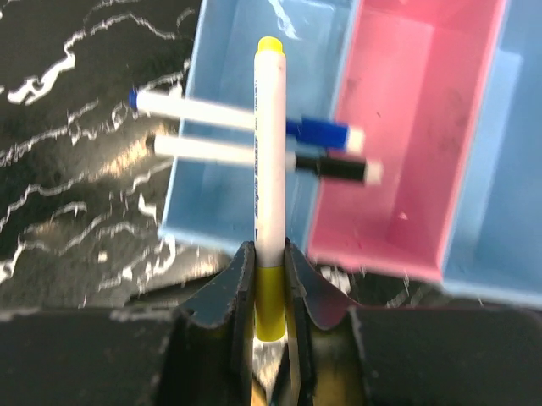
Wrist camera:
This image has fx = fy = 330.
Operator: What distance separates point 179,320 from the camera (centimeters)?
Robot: approximately 3.7 centimeters
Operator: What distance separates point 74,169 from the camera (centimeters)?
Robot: approximately 22.9 centimeters
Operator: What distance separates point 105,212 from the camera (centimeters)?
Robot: approximately 23.3 centimeters
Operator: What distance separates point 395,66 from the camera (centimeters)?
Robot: approximately 23.5 centimeters
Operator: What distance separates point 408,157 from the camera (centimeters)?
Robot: approximately 23.6 centimeters
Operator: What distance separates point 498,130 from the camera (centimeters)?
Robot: approximately 24.7 centimeters
